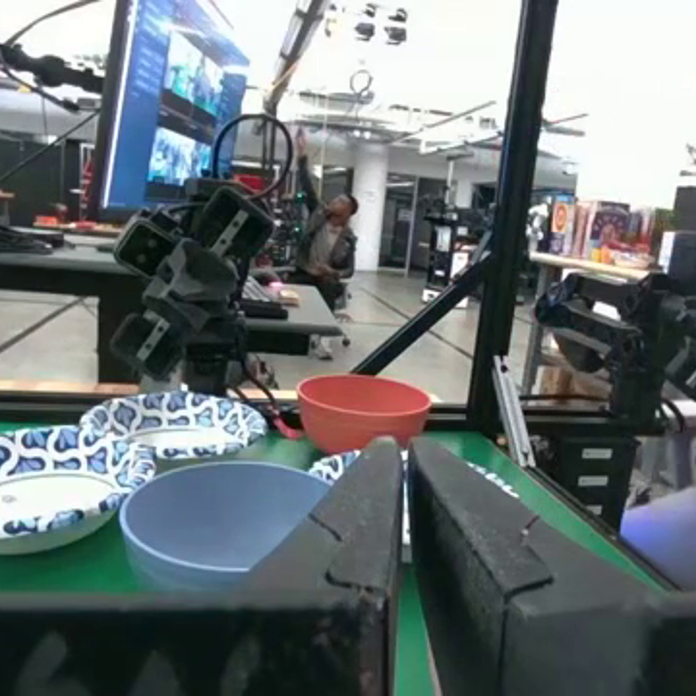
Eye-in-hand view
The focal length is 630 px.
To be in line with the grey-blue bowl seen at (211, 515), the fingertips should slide 11 centimeters left.
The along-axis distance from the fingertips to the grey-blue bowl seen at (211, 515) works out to 31 centimeters.
